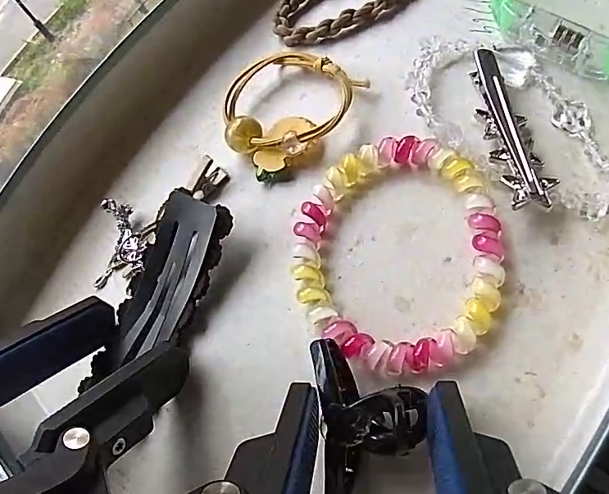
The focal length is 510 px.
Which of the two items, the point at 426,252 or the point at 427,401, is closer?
the point at 427,401

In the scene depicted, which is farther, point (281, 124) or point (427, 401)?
point (281, 124)

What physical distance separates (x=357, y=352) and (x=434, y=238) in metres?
0.041

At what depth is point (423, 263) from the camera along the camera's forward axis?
144mm

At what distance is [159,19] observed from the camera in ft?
0.639

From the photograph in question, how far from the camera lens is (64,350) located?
0.485 ft

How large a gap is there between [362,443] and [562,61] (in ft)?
0.471

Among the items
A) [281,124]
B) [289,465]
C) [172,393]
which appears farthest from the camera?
[281,124]

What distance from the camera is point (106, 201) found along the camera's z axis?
194 millimetres

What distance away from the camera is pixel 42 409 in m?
0.169

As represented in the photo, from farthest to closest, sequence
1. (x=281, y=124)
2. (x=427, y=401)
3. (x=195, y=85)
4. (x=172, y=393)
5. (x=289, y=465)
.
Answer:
(x=195, y=85) > (x=281, y=124) > (x=172, y=393) > (x=427, y=401) > (x=289, y=465)

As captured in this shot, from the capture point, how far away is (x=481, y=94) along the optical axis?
0.529 feet

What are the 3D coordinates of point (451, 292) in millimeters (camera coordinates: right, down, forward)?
(41, 13, 138)

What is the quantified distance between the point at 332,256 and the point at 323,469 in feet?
0.208

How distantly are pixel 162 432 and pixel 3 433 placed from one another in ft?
0.191

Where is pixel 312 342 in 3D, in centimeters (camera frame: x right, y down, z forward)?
(0.2, 2.6, 13.6)

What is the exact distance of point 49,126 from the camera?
0.595ft

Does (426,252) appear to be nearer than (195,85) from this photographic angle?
Yes

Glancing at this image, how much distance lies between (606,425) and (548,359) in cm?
3.8

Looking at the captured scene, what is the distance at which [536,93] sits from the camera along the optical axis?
0.156m

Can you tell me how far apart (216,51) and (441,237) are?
5.40 inches

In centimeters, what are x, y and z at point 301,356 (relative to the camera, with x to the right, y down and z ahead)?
(-0.1, 3.2, 14.4)

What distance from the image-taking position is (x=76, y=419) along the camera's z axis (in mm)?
112
